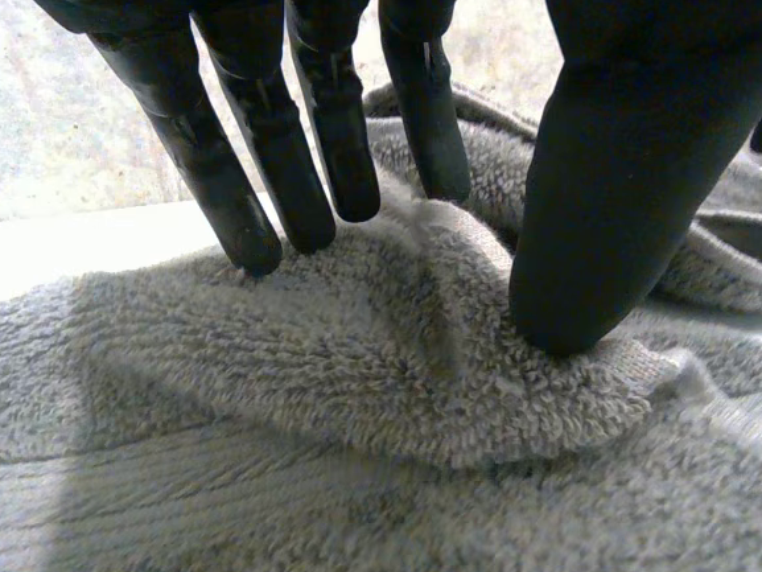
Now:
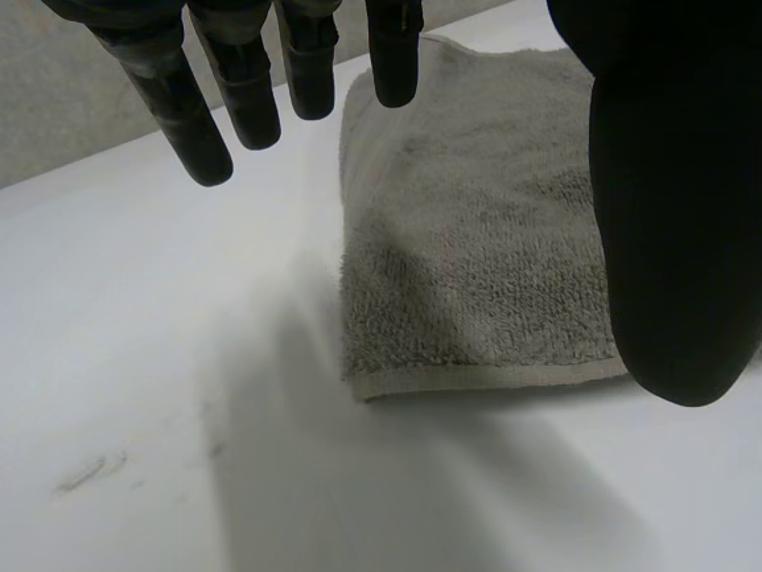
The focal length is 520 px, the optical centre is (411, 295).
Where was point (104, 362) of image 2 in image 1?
out of view
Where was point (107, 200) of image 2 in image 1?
out of view
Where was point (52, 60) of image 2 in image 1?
out of view
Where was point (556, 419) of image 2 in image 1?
out of view
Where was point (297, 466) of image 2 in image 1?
out of view
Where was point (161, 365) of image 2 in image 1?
out of view
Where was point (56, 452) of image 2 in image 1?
out of view
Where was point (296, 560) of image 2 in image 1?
out of view
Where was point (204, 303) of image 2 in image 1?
out of view
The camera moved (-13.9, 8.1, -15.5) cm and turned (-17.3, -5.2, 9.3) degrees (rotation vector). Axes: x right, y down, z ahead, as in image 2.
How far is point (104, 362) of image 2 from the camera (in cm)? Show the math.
Same point in image 1: out of view, so can't triangulate
Depth by eye ≈ 25.3 cm
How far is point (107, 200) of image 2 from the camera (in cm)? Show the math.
Same point in image 1: out of view, so can't triangulate
Depth by eye ≈ 46.5 cm
